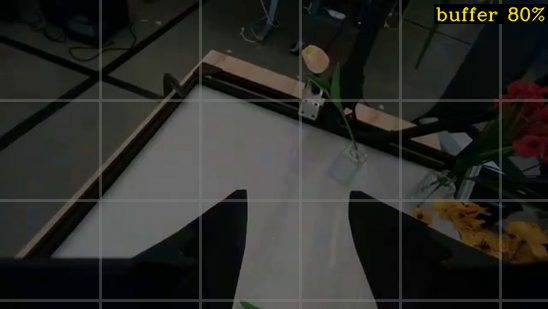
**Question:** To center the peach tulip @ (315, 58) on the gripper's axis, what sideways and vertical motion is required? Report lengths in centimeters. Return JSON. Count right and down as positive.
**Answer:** {"right_cm": 4.6, "down_cm": -5.2}

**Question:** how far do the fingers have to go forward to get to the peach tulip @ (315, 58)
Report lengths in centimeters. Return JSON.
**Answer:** {"answer_cm": 32.8}

